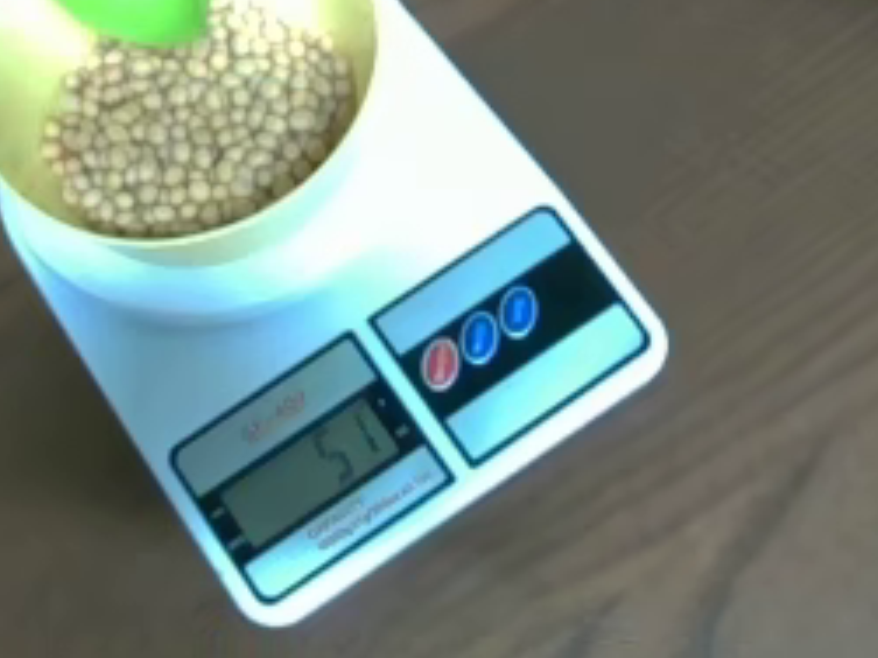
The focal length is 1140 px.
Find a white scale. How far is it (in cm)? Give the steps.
Position in the image: (348, 372)
Edges: (123, 426), (531, 155)
Apparent span = sqrt((531 - 123)^2 + (426 - 155)^2) = 490 px
True span ≈ 15.2 cm
Depth = focal length * true span / apparent span = 1140 * 15.2 / 490 = 35.4 cm
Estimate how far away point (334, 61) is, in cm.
34.5
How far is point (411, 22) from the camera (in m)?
0.371
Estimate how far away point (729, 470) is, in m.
0.340
